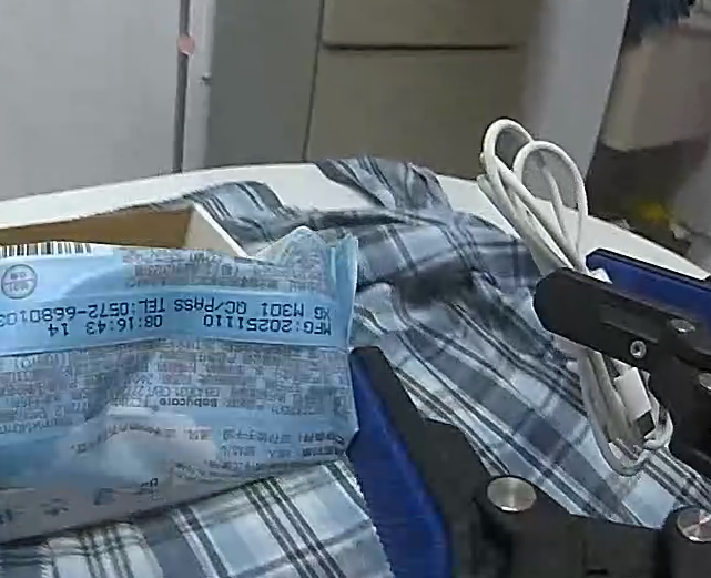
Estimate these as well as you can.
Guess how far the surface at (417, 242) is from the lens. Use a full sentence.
In camera coordinates, the surface at (417, 242) has a depth of 44.4 cm.
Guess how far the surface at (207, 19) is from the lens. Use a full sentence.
In camera coordinates, the surface at (207, 19) has a depth of 144.0 cm.
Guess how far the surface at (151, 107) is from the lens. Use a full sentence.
In camera coordinates, the surface at (151, 107) has a depth of 147.5 cm.
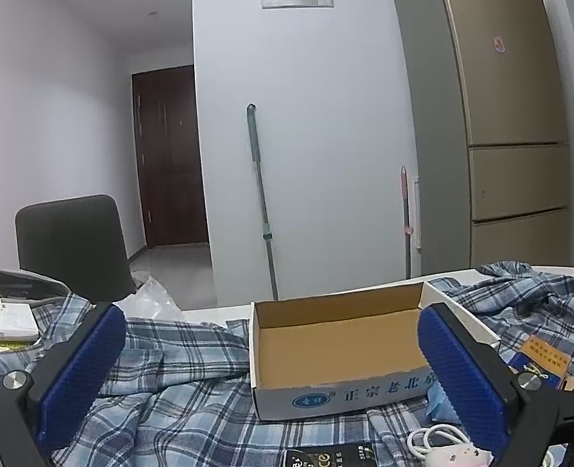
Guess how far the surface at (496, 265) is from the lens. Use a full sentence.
In camera coordinates, the surface at (496, 265) has a depth of 55.9 cm.
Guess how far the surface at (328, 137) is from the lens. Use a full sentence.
In camera coordinates, the surface at (328, 137) has a depth of 147.1 cm.
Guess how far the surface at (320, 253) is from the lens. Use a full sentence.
In camera coordinates, the surface at (320, 253) has a depth of 156.0 cm.
